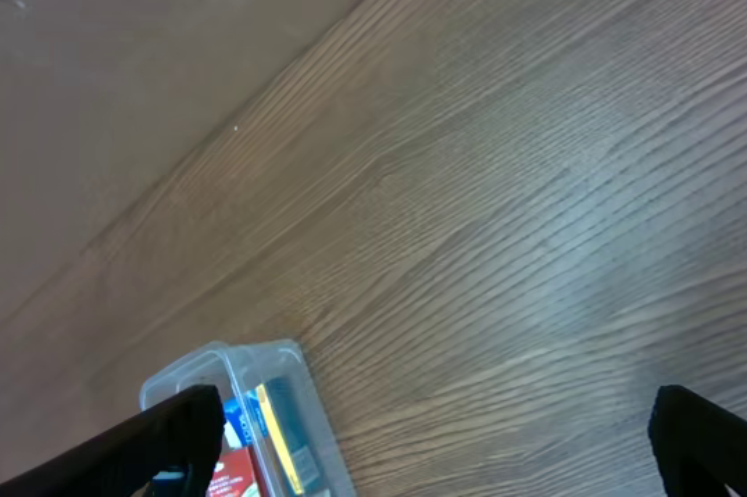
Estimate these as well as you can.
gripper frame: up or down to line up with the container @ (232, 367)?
down

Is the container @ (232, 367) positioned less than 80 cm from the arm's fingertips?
yep

